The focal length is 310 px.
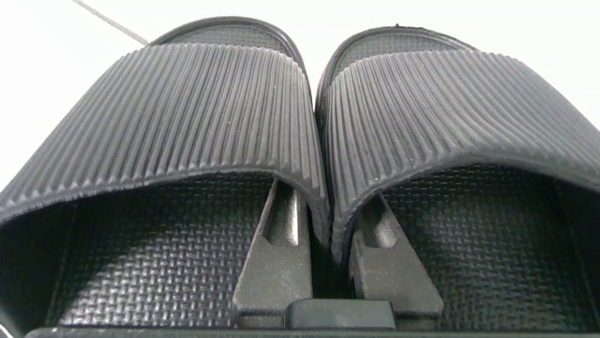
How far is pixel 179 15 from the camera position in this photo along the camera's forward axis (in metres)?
0.399

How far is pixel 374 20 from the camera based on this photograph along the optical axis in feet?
1.145

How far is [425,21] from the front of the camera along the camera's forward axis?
342 millimetres

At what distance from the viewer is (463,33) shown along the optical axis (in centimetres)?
33.1
